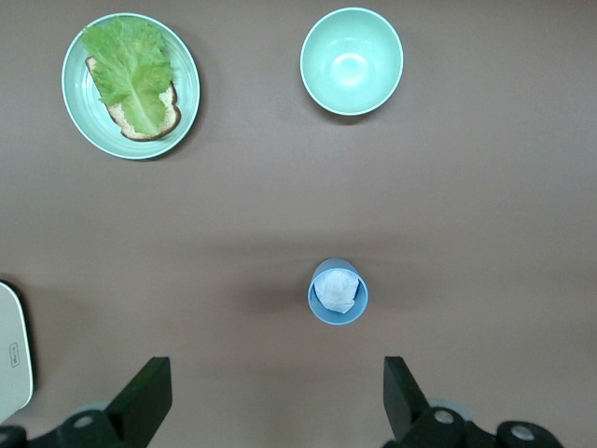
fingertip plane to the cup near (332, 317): 0.33 m
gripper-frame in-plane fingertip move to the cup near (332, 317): right 0.05 m / down 0.09 m
